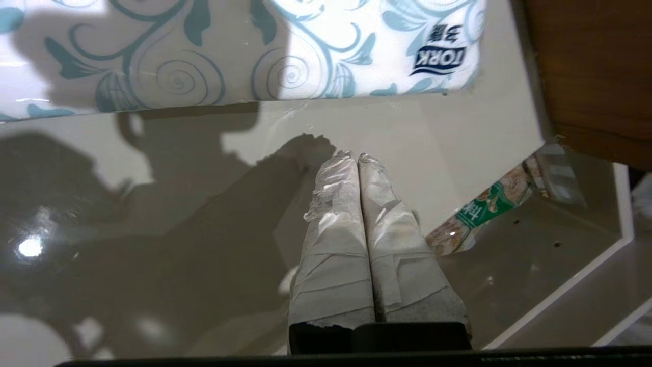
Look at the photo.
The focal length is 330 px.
How much distance separates the camera from the spot at [566, 183]? Round it. Spell it out.
fifteen inches
distance the spot at [511, 297] and the spot at [498, 263]
Round it. Spell it out.
two inches
Estimate how far the spot at [502, 304] lies from the spot at [596, 238] in the physical scene. Round it. Spell it out.
six inches
Compute the depth of the spot at [488, 203] in camera coordinates. Round it. Spell it out.
seventeen inches
So how far away from us is the spot at [476, 295] in this picture? Round it. Spell it out.
seventeen inches
For this image, determine the depth of the spot at [498, 263]. Round it. Spell it out.
seventeen inches
